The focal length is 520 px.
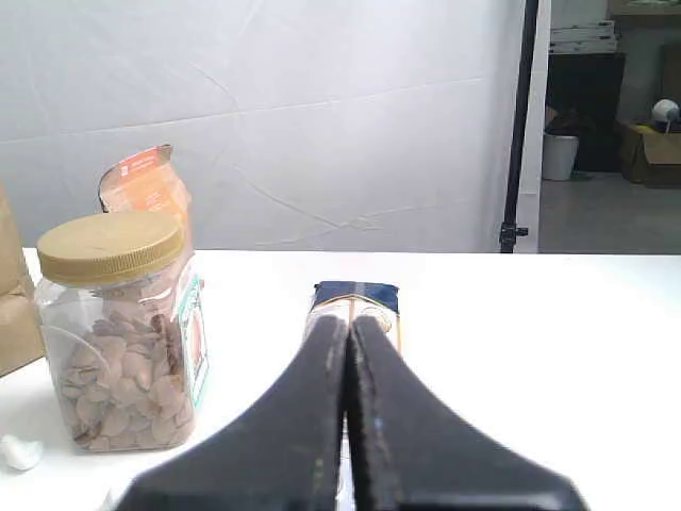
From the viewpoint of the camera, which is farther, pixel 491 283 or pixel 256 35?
pixel 256 35

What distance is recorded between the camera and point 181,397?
1.287ft

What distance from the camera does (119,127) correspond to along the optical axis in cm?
92.2

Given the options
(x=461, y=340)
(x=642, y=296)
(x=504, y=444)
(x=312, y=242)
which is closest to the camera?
(x=504, y=444)

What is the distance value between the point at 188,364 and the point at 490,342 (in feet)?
0.954

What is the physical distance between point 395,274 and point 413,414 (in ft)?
1.954

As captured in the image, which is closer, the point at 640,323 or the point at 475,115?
the point at 640,323

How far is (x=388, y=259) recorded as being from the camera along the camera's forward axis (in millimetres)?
708

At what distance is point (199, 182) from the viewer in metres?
0.961

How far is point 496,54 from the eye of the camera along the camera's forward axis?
872 millimetres

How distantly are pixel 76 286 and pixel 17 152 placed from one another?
738 mm

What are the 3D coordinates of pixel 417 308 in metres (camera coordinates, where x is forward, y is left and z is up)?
(0.584, -0.088, -0.082)

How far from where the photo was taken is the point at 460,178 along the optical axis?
951 millimetres

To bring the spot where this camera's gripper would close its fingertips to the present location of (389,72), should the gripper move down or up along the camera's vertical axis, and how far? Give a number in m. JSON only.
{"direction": "up", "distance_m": 0.305}

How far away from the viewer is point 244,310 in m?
0.591

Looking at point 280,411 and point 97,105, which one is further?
point 97,105

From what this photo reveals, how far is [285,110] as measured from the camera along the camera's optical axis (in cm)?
91.0

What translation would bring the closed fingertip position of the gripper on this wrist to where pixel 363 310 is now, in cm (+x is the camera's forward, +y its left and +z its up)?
(42.2, -2.4, -4.5)

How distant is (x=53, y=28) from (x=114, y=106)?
5.85 inches

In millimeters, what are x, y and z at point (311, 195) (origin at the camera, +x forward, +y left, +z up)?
(968, 52, 72)

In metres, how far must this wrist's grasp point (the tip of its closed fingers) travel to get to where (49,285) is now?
0.307

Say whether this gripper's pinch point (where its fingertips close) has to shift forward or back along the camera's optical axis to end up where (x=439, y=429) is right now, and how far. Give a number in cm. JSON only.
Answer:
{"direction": "back", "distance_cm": 5.0}

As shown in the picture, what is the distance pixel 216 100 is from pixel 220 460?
0.904 metres

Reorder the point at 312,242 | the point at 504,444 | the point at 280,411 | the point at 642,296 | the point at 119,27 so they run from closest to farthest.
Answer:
1. the point at 280,411
2. the point at 504,444
3. the point at 642,296
4. the point at 119,27
5. the point at 312,242

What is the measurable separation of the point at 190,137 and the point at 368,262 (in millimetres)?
433

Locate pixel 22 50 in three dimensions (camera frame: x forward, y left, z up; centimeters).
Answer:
(87.7, 52.4, 30.5)

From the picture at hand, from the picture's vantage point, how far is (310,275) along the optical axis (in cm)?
67.0
